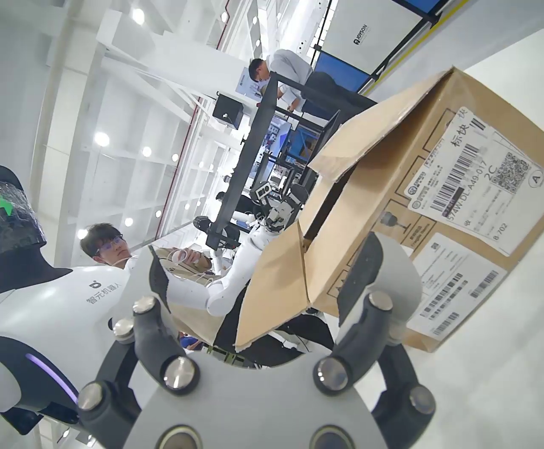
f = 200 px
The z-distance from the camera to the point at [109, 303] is 39.3 centimeters.
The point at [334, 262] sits 20.8 centimeters from the camera.
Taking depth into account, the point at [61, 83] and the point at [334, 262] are 487.9 centimeters apart.
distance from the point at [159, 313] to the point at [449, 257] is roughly 23.5 centimeters
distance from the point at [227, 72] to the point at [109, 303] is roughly 395.3 centimeters
